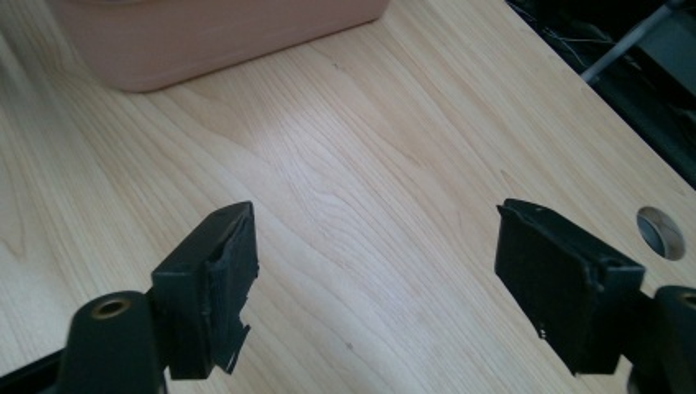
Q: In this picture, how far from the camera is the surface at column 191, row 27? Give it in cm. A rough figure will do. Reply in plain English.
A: About 20 cm.
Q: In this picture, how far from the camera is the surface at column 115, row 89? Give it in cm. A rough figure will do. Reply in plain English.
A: About 23 cm.
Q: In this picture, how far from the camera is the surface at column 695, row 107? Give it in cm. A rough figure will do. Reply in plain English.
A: About 167 cm.
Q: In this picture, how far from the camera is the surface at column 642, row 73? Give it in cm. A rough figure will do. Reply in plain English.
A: About 172 cm.
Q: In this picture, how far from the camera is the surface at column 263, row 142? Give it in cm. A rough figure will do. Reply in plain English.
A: About 24 cm.
